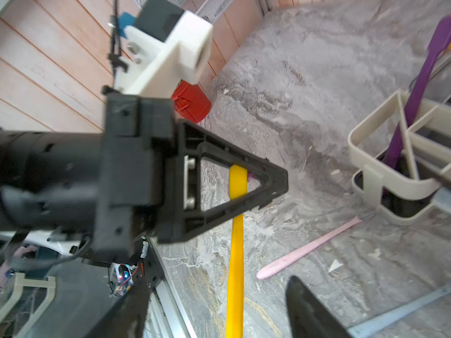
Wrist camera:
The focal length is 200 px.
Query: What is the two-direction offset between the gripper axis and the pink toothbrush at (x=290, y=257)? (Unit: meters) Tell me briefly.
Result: Go 0.104 m to the right and 0.145 m down.
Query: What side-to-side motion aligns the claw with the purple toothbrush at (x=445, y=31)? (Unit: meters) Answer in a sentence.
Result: The off-center distance of the purple toothbrush at (x=445, y=31) from the gripper centerline is 0.184 m to the right.
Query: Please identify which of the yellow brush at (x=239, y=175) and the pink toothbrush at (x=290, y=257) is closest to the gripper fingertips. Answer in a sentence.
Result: Between the yellow brush at (x=239, y=175) and the pink toothbrush at (x=290, y=257), my fingertips are closest to the yellow brush.
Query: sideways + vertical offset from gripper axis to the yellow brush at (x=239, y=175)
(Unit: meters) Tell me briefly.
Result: Shift 0.012 m to the right and 0.029 m up.
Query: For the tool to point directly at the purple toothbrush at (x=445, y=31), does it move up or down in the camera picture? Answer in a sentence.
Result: In my own camera frame, to point at the purple toothbrush at (x=445, y=31) I have to go up.
